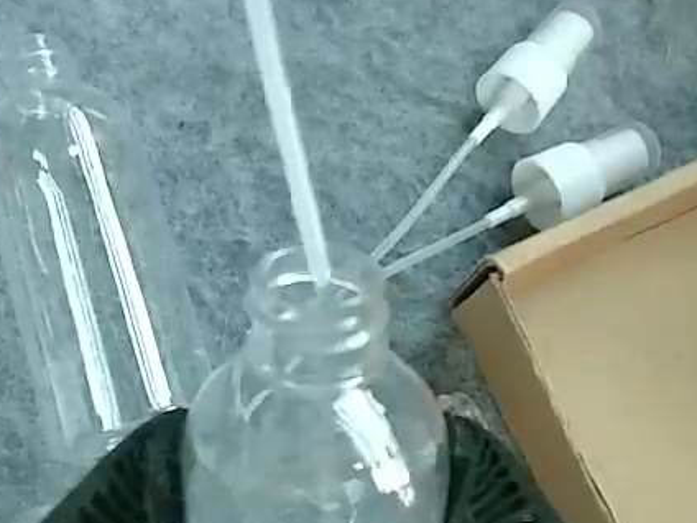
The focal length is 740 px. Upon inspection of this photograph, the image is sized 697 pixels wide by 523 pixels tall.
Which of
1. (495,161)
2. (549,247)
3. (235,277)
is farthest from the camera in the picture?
(495,161)

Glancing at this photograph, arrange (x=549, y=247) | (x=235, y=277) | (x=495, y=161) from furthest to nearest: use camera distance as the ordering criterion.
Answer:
1. (x=495, y=161)
2. (x=235, y=277)
3. (x=549, y=247)

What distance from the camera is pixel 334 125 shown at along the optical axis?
23.1 cm

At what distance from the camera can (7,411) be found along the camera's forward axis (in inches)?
7.60

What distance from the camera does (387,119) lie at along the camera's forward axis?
234 mm

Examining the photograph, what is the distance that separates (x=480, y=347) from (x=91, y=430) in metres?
0.108

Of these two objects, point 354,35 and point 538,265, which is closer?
point 538,265

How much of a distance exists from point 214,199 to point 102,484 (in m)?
0.129

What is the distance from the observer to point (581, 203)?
8.45 inches

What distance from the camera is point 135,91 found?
226 millimetres

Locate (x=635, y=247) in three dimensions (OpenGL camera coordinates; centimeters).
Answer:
(8.7, 0.4, -22.9)

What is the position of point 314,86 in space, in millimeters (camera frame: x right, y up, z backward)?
(-11, 55, -234)

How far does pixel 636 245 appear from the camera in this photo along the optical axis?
0.229 metres

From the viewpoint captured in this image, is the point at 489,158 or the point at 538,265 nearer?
the point at 538,265

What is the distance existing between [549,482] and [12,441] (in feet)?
0.463

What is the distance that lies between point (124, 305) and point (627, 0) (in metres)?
0.194

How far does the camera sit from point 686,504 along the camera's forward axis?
20.7 cm

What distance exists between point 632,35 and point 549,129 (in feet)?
0.158

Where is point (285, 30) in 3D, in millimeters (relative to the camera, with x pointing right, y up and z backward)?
(-20, 73, -239)

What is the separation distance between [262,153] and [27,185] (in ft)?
0.223

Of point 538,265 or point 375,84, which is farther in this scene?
point 375,84

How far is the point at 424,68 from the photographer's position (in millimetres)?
241

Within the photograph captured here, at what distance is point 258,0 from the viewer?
0.781 feet
